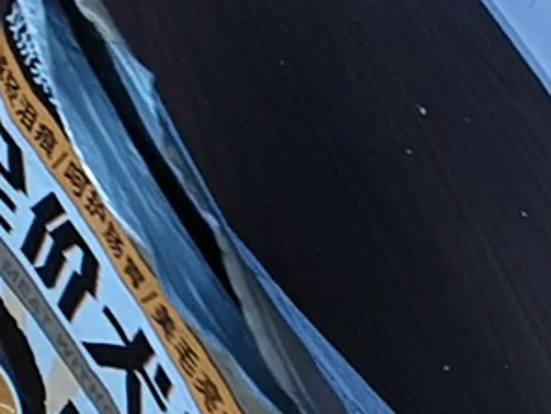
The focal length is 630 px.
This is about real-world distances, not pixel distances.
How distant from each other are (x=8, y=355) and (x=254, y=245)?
0.235m

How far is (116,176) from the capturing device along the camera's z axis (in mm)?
146

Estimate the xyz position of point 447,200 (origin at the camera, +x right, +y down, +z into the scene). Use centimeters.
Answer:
(15.1, -0.5, 54.3)

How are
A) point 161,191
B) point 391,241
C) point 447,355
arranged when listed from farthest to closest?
1. point 391,241
2. point 447,355
3. point 161,191

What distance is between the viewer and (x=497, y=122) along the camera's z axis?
607 millimetres

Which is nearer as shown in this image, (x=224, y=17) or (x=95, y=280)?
(x=95, y=280)

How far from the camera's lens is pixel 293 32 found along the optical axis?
60.7 centimetres

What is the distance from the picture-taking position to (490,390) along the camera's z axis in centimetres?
45.9

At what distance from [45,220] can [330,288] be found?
0.956ft

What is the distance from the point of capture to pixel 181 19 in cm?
58.4

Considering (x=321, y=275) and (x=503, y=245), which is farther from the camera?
(x=503, y=245)

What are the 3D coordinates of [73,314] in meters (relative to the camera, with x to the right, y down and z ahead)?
(-0.076, 0.040, 0.228)

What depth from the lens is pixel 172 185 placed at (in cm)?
15.7

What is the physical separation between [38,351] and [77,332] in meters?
0.040

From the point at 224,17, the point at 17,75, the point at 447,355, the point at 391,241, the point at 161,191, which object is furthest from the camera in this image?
the point at 224,17

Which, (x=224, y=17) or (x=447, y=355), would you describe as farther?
(x=224, y=17)

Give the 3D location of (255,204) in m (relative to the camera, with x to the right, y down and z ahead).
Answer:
(-0.015, -0.002, 0.502)

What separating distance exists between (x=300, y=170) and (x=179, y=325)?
352mm

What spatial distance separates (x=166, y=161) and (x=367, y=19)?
537mm

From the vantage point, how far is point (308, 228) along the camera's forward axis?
1.644 ft

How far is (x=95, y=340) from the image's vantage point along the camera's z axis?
224 millimetres

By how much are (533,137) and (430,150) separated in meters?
0.130

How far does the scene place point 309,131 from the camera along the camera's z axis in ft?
1.803
